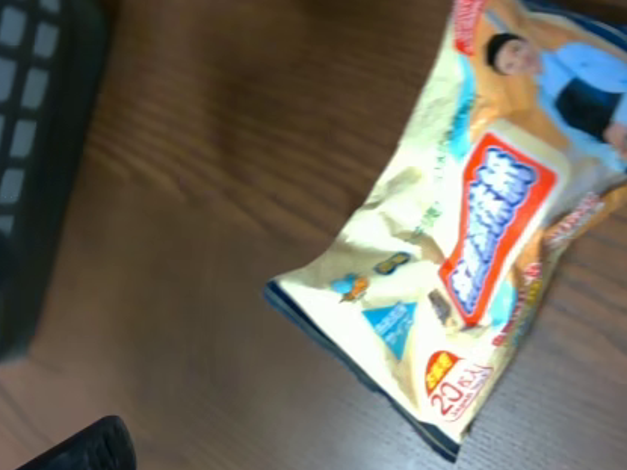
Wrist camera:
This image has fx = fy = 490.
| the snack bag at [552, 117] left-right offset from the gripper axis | 72 mm right |
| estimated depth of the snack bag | 193 mm |
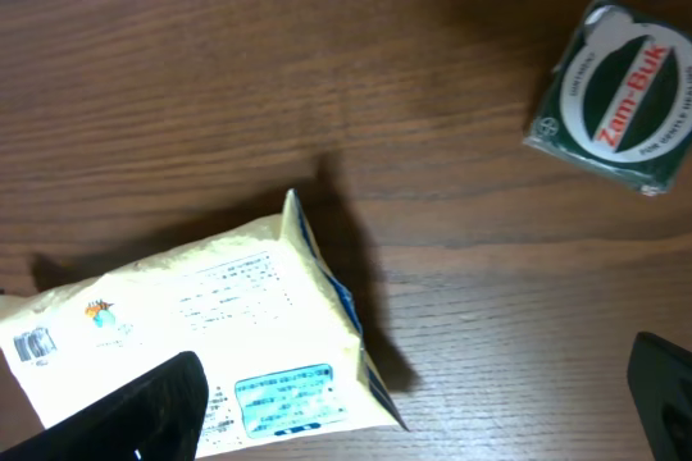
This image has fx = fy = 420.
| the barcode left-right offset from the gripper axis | 199 mm left |
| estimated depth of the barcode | 221 mm |
